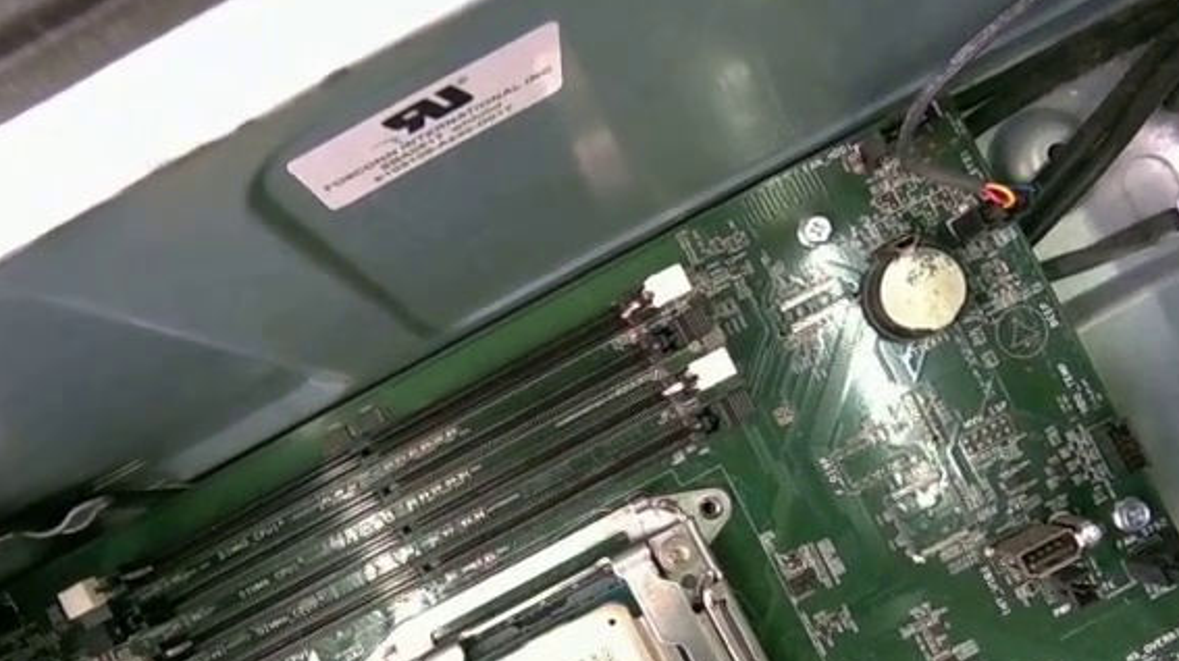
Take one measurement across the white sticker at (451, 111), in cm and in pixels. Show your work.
Actual span ~ 3.0 cm
Opposite edges: (308, 189), (560, 52)
Apparent span = sqrt((560 - 308)**2 + (189 - 52)**2) = 287 px
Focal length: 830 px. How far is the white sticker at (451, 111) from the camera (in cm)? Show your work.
Distance = focal length * actual span / apparent span = 830 * 3.0 / 287 = 8.7 cm
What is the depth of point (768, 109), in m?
0.15
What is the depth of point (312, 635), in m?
0.20
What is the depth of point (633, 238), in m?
0.19
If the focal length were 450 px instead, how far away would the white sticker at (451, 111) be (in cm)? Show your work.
Distance = focal length * actual span / apparent span = 450 * 3.0 / 287 = 4.7 cm
